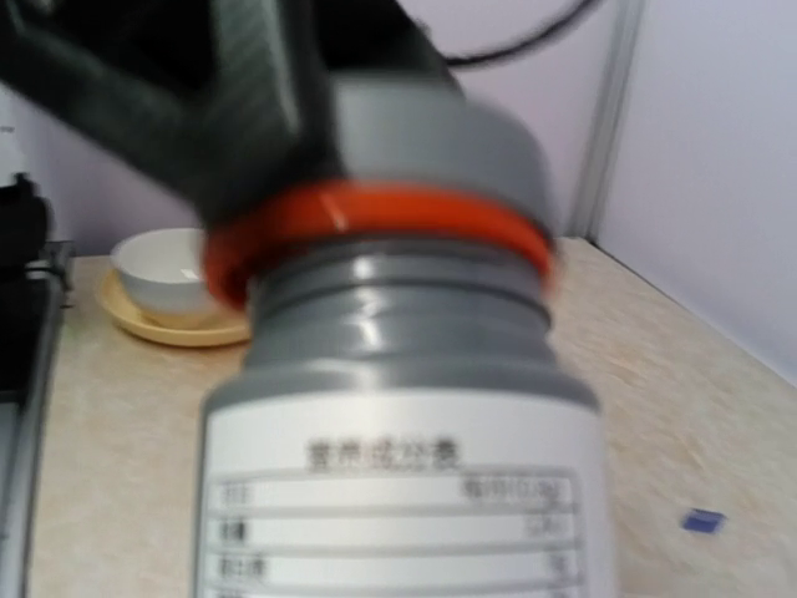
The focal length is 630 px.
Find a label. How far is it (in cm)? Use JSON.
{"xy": [394, 492], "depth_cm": 5.4}
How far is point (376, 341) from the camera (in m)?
0.06
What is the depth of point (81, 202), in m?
0.71
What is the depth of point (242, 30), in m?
0.07
